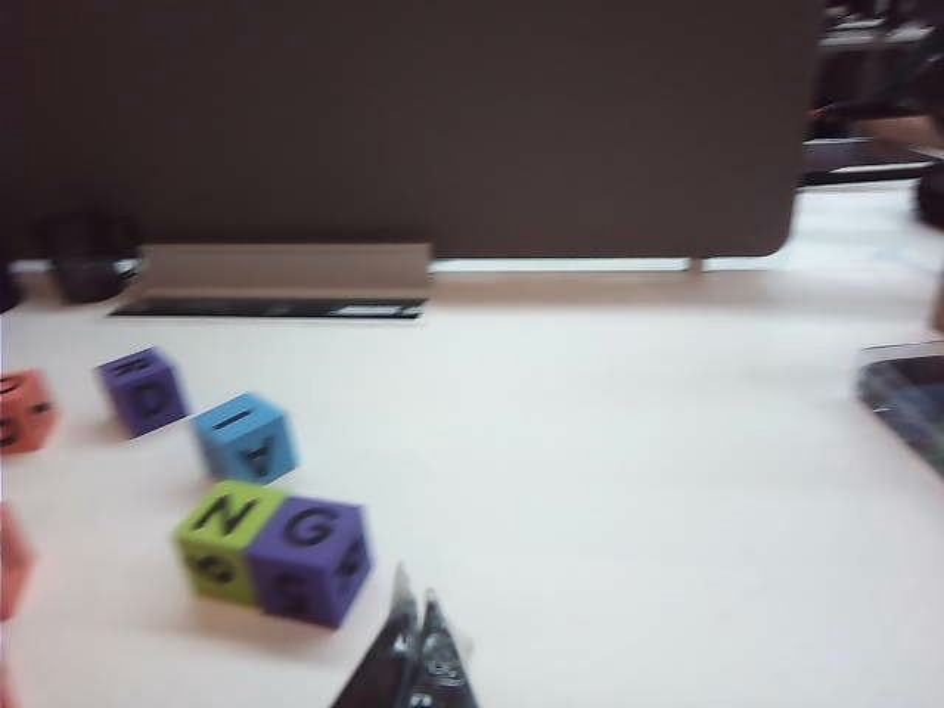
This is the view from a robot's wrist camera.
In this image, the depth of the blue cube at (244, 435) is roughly 46.9 cm.
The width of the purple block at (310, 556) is 7.2 cm.
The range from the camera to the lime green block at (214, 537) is 38.0 cm.
